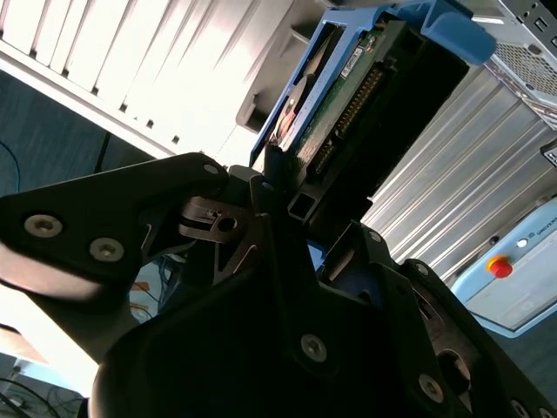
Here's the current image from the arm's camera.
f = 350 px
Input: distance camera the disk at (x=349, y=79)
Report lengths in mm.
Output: Roughly 127 mm from the viewpoint.
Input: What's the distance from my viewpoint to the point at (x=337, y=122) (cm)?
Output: About 12.3 cm from the camera.
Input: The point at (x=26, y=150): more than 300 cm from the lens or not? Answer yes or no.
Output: no
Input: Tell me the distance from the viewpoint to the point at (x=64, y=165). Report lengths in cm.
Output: 138.1 cm or so.
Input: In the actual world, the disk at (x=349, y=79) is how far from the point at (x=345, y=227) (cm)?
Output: It's about 5.5 cm.
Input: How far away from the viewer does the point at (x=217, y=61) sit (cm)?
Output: I'd say 43.6 cm.
